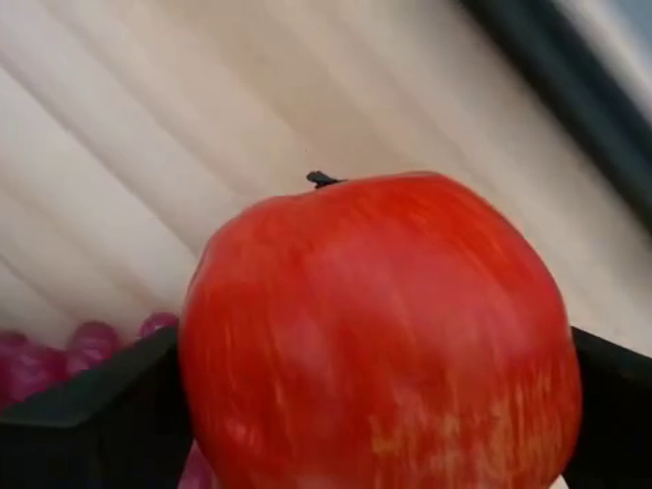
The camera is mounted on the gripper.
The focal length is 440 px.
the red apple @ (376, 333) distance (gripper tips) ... 1.6 inches
